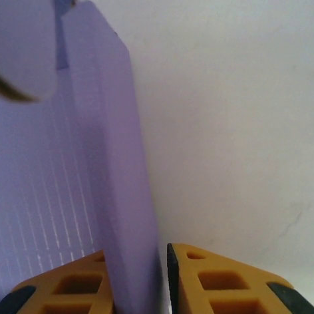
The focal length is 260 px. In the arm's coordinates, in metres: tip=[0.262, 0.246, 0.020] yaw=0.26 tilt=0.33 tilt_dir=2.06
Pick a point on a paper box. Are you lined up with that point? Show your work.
Paper box: pixel (19, 200)
Going straight down, the gripper lands at: (154, 257)
Error right in the image ≈ -0.054 m
Error up in the image ≈ 0.019 m
Image right, in the arm's axes = (cos(yaw), sin(yaw)) = (cos(0.26), sin(0.26)) = (0.966, 0.257)
Image up, in the arm's axes = (-sin(yaw), cos(yaw)) = (-0.257, 0.966)
Move = error right * image right + error up * image up = -0.054 * (0.966, 0.257) + 0.019 * (-0.257, 0.966) = (-0.057, 0.004) m
Target = tip + move = (0.262, 0.246) + (-0.057, 0.004) = (0.205, 0.250) m
Length of the move = sqrt((-0.057)^2 + 0.004^2) = 0.057 m
Lined up (within 0.02 m)? 0.057 >= 0.02, so no
